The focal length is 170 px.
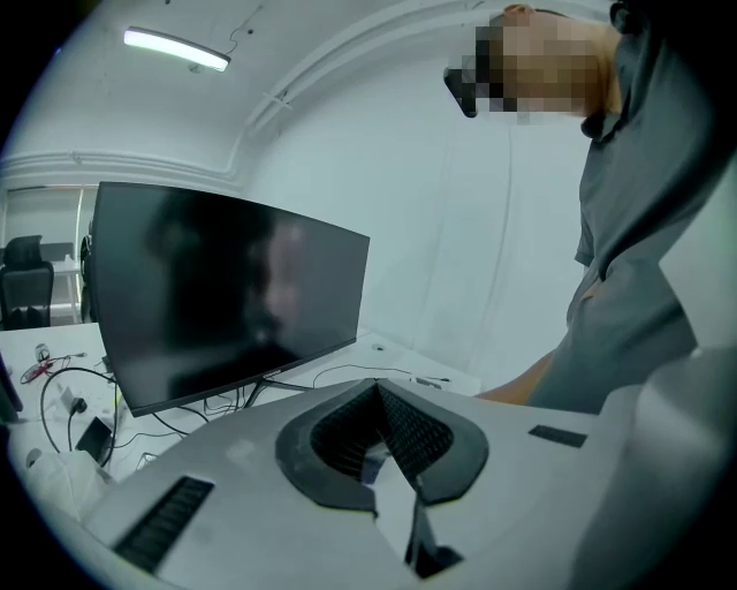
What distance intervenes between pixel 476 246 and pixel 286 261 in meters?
0.722

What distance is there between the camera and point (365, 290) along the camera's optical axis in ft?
3.304

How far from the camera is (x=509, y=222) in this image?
58.2cm

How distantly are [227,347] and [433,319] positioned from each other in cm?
76.8

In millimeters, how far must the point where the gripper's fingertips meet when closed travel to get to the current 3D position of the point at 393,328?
816

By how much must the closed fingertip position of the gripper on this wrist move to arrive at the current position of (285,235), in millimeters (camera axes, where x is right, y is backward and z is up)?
(-178, -202, 170)

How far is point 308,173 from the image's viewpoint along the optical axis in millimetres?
1347

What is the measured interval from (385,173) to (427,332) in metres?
0.926

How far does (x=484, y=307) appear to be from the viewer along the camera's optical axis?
0.663 m

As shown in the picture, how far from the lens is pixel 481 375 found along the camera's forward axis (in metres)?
0.664

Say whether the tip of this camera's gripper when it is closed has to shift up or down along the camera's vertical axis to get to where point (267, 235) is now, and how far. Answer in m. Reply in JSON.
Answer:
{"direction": "up", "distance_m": 0.162}

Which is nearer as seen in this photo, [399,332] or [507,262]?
[507,262]

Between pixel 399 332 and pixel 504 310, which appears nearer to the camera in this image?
pixel 504 310

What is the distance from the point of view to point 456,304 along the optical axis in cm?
72.8

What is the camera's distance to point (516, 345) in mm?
587

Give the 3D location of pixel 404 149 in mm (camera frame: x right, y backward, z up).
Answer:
(190, -825, 842)

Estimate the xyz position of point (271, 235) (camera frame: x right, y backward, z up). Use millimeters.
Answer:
(-187, -289, 110)

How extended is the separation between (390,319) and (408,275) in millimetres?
248

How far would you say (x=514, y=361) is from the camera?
590 mm

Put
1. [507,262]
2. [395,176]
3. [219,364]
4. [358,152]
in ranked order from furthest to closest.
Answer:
[358,152], [395,176], [507,262], [219,364]

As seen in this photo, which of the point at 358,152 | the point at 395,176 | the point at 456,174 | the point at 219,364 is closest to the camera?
the point at 219,364

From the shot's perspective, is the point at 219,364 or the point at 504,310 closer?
the point at 219,364

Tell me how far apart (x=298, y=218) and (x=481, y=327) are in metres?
0.771

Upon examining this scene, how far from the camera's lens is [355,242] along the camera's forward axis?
1.588 feet

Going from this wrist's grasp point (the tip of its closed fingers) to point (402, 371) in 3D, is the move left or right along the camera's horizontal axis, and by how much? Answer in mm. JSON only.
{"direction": "right", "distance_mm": 114}

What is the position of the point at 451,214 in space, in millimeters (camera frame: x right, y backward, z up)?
(368, -718, 367)

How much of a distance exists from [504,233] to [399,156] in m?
0.724
